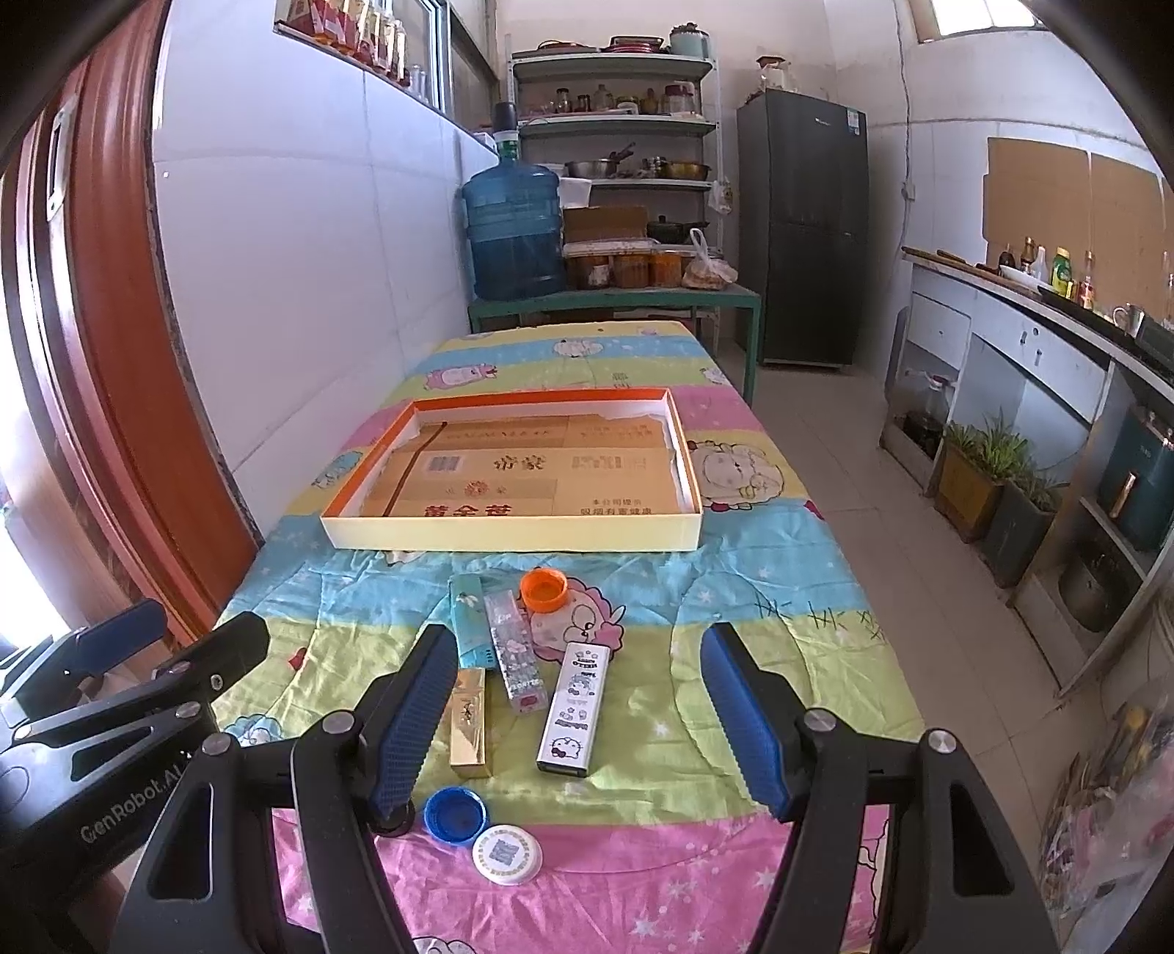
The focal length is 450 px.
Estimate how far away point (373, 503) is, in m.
0.389
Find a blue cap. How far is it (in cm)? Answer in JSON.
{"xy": [456, 812], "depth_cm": 17.9}
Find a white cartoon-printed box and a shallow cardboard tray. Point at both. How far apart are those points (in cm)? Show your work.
White cartoon-printed box: at (574, 709), depth ≈ 21.9 cm
Shallow cardboard tray: at (515, 532), depth ≈ 32.0 cm
Offset across the image ≈ 9.9 cm
Depth offset = 32.0 - 21.9 = 10.1 cm
Total distance = √(offset across the image² + depth offset²) = √(9.9² + 10.1²) = 14.1 cm
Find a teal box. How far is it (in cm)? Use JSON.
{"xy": [468, 619], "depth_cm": 27.0}
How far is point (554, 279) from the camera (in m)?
1.132
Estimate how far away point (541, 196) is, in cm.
98.5
